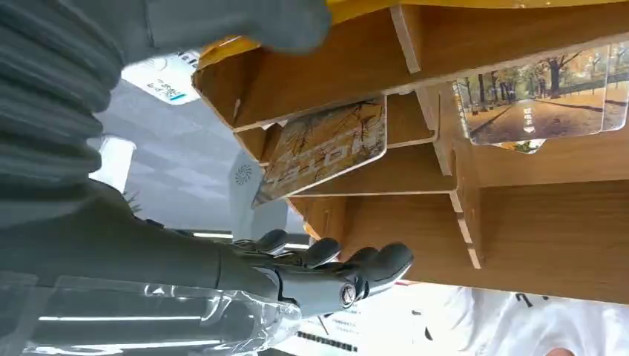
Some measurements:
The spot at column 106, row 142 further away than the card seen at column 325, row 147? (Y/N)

Y.

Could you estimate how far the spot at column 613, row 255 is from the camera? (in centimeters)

14.8 cm.

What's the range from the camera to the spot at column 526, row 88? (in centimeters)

13.6 cm.

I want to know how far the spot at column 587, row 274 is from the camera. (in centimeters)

15.0 cm.

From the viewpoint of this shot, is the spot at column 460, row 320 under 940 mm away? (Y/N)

Y.

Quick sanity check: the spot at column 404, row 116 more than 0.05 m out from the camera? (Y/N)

Y.

